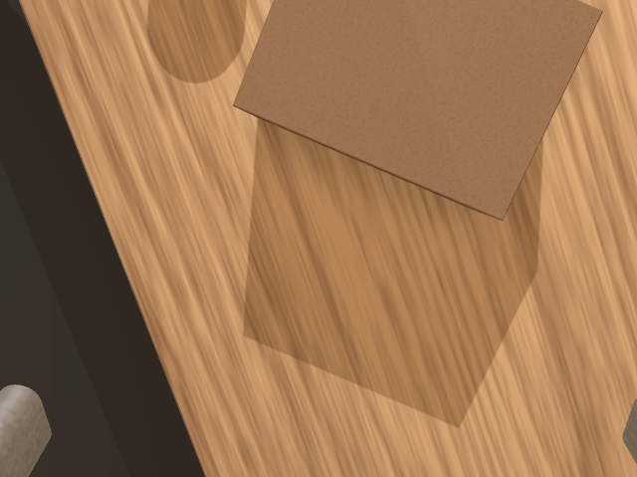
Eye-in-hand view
farther target (the point at (469,247), the box at (421,84)): The point at (469,247).
farther target (the point at (259,146), the point at (415,50)): The point at (259,146).
farther target (the point at (496,80), the point at (4,39)): The point at (4,39).
the point at (361,363) camera distance: 434 mm.
the point at (132,206) depth from viewpoint: 427 mm.
Euclidean distance the point at (496,80) to the box at (421,84): 42 mm.
